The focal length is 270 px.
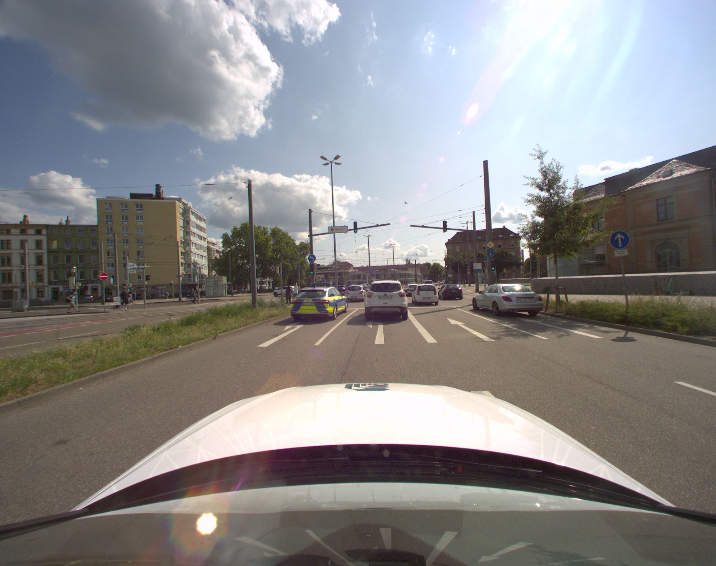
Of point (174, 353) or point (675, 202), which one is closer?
point (174, 353)

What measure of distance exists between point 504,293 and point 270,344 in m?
9.75

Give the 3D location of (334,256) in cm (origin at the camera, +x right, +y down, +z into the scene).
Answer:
(-291, -253, 2774)

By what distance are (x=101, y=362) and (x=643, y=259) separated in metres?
44.7

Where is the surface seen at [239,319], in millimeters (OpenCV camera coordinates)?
(-5323, 1613, 11554)

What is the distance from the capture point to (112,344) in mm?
7316

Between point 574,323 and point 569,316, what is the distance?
4.12ft

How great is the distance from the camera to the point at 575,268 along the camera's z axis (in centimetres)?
2898

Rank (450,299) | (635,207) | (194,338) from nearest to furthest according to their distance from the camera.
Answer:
(194,338), (450,299), (635,207)

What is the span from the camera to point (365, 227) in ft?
67.3

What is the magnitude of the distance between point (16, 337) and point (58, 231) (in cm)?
7271

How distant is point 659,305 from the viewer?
325 inches

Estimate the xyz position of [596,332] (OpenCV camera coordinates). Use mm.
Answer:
(6801, 1453, 7802)

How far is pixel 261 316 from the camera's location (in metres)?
12.6

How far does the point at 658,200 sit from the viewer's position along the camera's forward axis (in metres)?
31.1

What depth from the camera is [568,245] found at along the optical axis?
37.0ft

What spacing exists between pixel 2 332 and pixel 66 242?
68.7m

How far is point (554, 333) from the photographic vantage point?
776 cm

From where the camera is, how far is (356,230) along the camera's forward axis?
66.3 ft

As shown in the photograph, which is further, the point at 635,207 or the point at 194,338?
the point at 635,207

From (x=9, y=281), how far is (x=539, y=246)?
93640 mm

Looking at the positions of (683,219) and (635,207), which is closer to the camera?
(683,219)

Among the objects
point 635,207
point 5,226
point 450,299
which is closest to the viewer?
point 450,299
